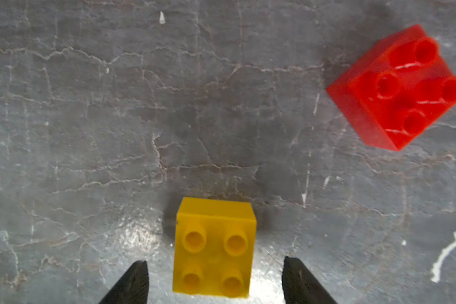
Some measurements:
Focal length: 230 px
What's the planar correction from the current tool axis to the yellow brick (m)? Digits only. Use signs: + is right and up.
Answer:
[0.000, 0.017]
